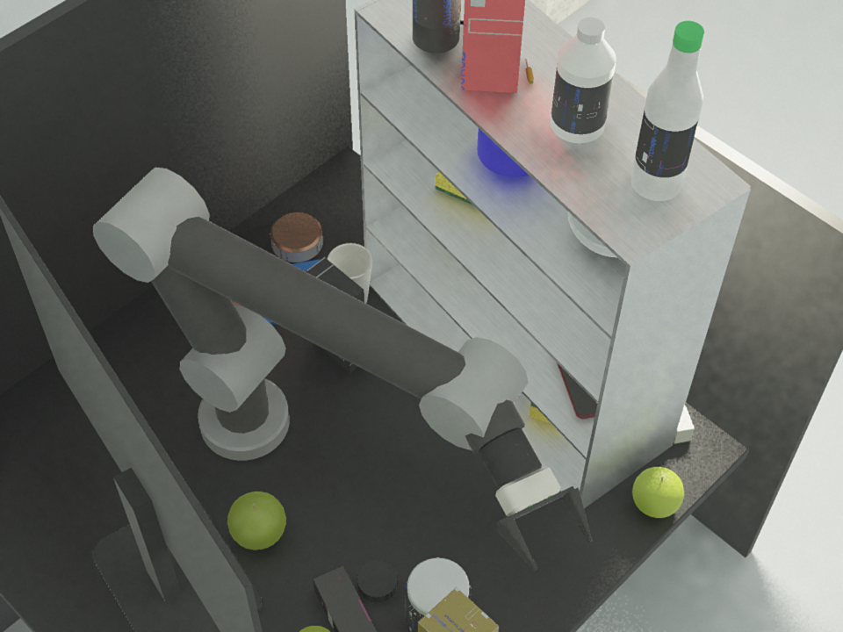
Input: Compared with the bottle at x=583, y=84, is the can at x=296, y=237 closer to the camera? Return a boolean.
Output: false
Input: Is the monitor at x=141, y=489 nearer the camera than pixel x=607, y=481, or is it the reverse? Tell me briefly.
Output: I'd say the monitor at x=141, y=489.
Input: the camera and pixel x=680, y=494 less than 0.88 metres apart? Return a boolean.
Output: false
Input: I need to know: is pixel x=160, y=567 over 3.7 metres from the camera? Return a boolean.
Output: false
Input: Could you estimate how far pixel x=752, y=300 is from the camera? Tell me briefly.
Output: Depth: 2.12 metres.
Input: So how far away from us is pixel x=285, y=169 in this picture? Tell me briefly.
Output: That's 2.29 metres.
